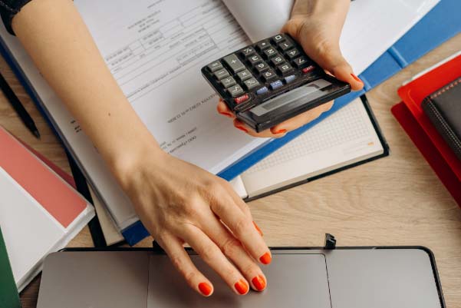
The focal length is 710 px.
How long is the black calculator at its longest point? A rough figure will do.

Best guess, 13 cm.

